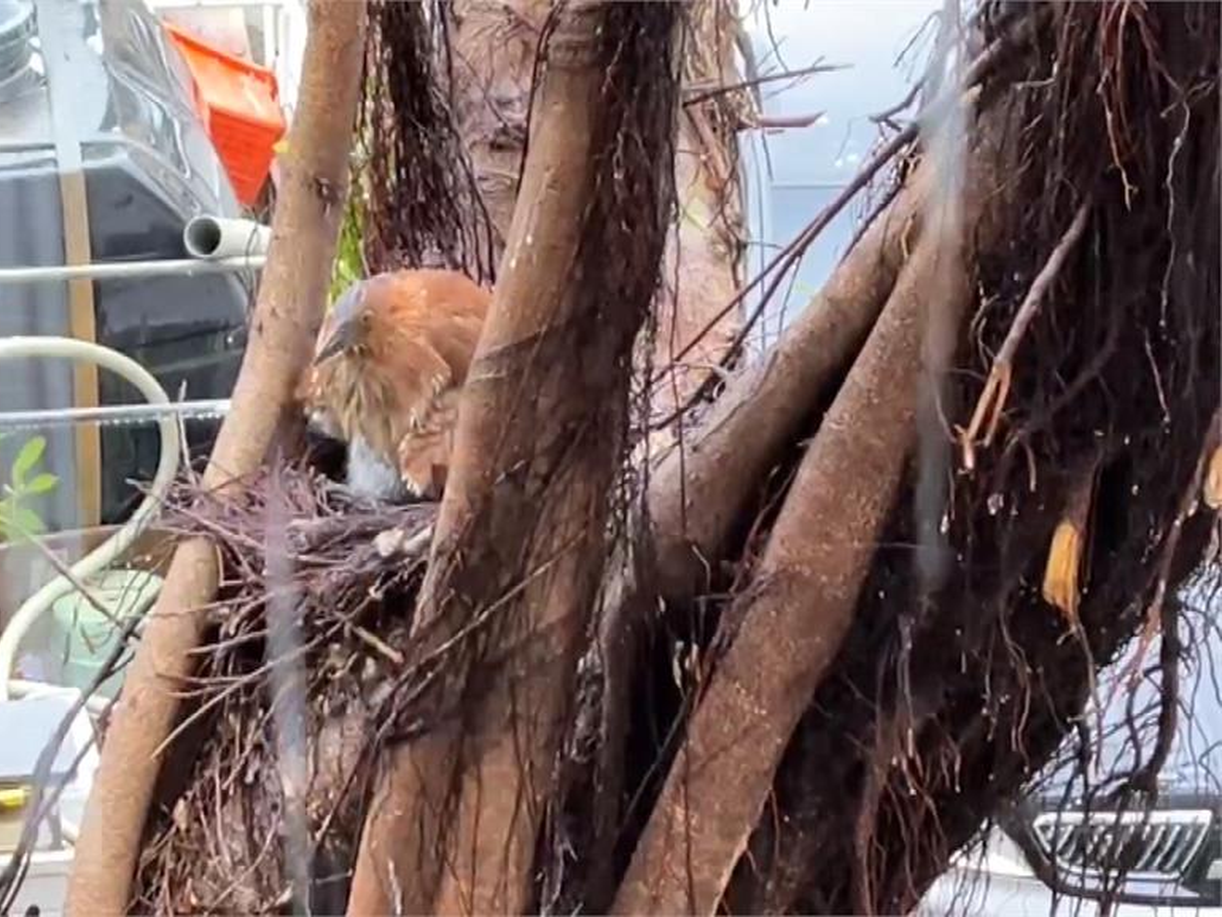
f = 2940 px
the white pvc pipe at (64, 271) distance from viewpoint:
16.3 ft
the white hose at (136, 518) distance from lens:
14.8 ft
